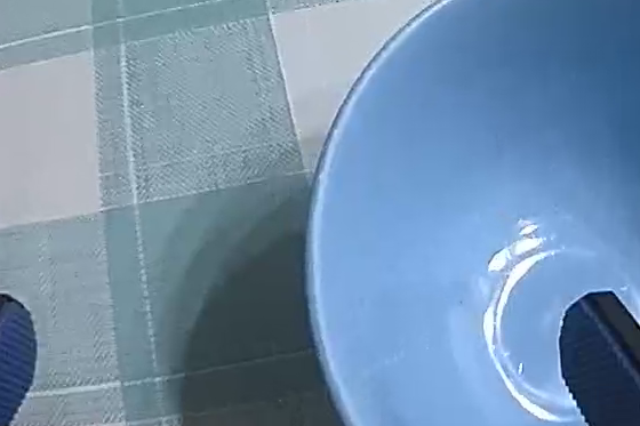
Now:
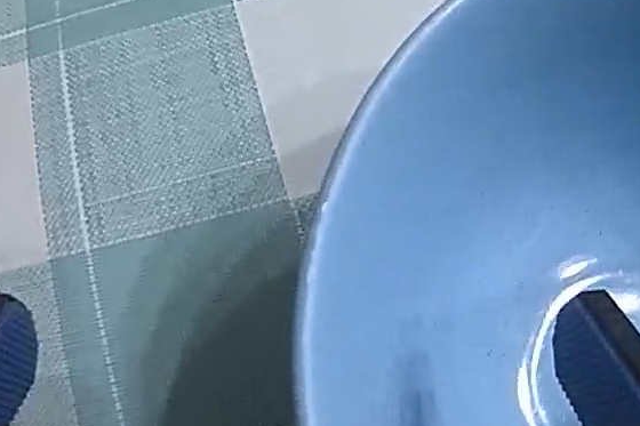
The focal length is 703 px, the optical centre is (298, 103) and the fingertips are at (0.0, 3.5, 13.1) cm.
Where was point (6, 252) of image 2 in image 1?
[63, 204]
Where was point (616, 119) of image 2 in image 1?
[573, 116]
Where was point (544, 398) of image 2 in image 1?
[507, 340]
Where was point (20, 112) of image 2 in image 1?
[84, 91]
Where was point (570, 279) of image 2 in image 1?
[534, 249]
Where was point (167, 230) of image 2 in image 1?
[203, 191]
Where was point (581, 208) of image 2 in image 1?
[543, 191]
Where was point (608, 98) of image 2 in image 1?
[567, 99]
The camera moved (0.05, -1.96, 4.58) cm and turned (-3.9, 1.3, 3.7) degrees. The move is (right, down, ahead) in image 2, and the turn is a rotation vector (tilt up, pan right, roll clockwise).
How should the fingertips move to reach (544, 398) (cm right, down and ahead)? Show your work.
In image 1: (507, 340)
Lens distortion: too large to triangulate
Depth by eye: about 15.1 cm
Right of the camera: about 5.9 cm
Down from the camera: about 7.1 cm
From the fingertips = (right, down, depth) - fingertips = (5.9, 7.1, 15.1) - (0.0, 3.5, 13.1) = (5.9, 3.6, 2.0) cm
Would closing now pinch that exact spot? no
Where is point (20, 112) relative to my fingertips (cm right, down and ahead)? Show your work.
In image 1: (84, 91)
Lens distortion: noticeable, but triangulation still works here
Without the rotation = (84, 91) rotated by (3.9, -1.3, -3.7) degrees = (64, 57)
Parallax in y = 57 - 112 = -55 px
Pixels from centre = 57 - 103 = -46 px
Depth = (focal length * move down - pixels from centre * move ahead) / parallax = (703 * (-1.96) - (-46) * 4.58) / (-55) = (-1377.88 - (-210.68)) / (-55) = -1167.2 / (-55) = 21.2 cm
Right of the camera: about -8.9 cm
Down from the camera: about 0.3 cm
From the fingertips = (right, down, depth) - fingertips = (-8.9, 0.3, 21.2) - (0.0, 3.5, 13.1) = (-8.9, -3.2, 8.1) cm
Would closing now pinch that exact spot? no
